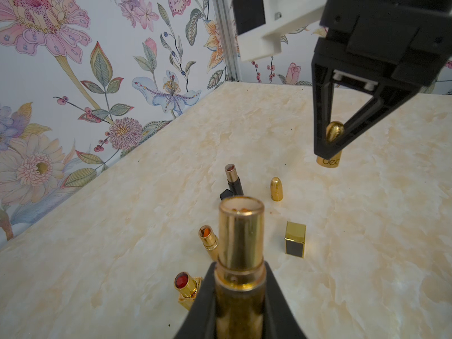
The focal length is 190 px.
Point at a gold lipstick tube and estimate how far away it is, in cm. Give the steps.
Position in the image: (239, 270)
Opposite edges: (215, 267), (264, 267)
Apparent size = 264 - 215 = 49 px
True size ≈ 1.7 cm
Depth = focal length × true size / apparent size = 190 × 1.7 / 49 = 6.6 cm
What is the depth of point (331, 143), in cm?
16.4
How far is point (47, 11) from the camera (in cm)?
35.4
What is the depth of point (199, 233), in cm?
23.0
